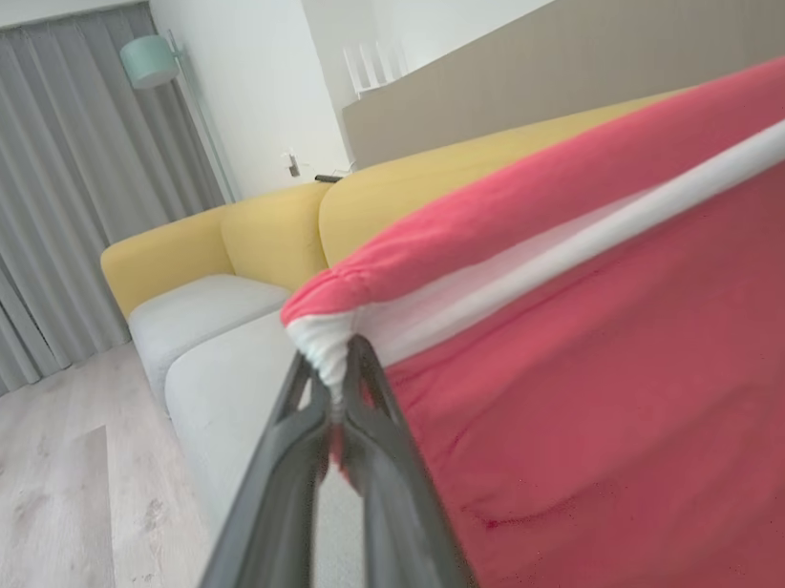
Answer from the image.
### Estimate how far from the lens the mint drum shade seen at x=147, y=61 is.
254.9 centimeters

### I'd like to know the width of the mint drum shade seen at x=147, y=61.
28.8 centimeters

